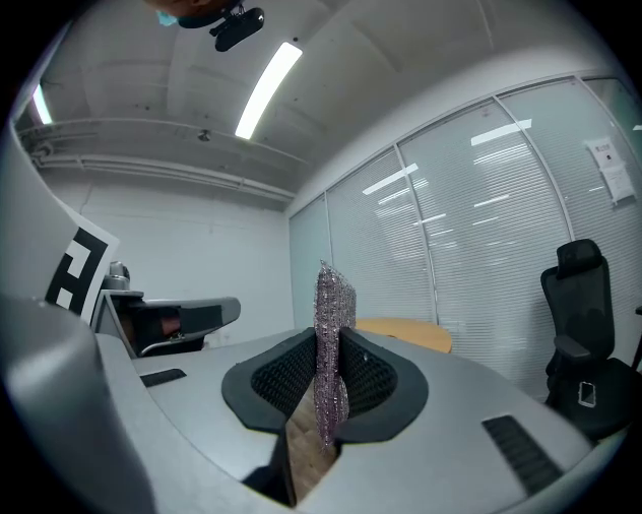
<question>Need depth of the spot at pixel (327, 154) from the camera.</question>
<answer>approx. 2.02 meters</answer>
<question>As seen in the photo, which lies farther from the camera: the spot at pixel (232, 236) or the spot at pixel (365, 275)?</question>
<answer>the spot at pixel (232, 236)</answer>
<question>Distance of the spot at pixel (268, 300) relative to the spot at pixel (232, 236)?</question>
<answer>approx. 1.23 meters</answer>
